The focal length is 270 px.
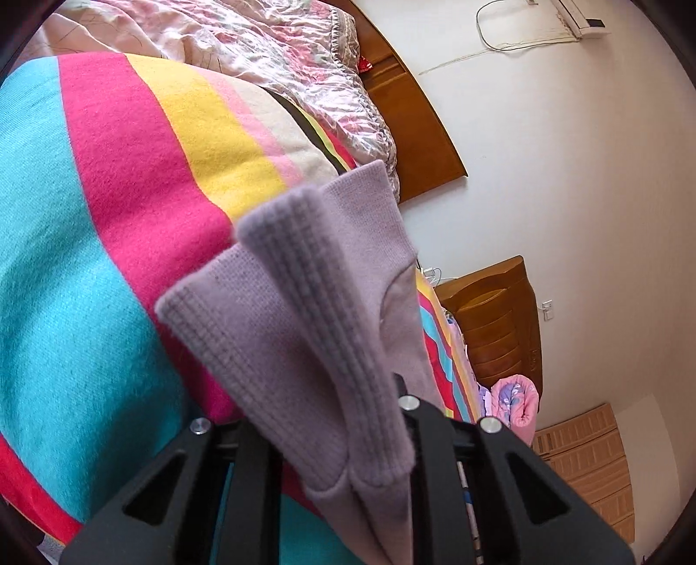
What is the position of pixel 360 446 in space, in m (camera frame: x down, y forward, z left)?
(0.043, 0.063, -0.004)

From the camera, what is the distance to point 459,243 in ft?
5.13

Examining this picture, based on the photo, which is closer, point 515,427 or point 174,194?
point 174,194

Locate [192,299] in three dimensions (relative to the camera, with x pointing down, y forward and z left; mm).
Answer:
(3, 55, 36)

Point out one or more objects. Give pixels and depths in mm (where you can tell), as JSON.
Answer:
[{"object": "wooden nightstand", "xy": [496, 322], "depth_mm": 1570}, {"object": "pants", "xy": [305, 304]}]

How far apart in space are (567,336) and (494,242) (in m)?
1.14

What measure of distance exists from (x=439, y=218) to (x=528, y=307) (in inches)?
34.80

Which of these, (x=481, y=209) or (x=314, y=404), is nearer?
(x=314, y=404)

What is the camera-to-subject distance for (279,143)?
0.453 ft

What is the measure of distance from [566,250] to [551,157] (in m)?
0.63

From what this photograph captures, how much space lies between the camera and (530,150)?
1152mm

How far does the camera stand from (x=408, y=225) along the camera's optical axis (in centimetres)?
160.0

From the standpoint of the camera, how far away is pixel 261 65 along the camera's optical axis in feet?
1.69

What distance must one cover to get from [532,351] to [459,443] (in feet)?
7.19

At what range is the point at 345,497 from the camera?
0.06 m

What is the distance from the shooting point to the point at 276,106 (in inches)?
6.47

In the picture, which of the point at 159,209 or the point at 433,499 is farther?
the point at 159,209

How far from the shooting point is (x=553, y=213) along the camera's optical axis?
1276 millimetres
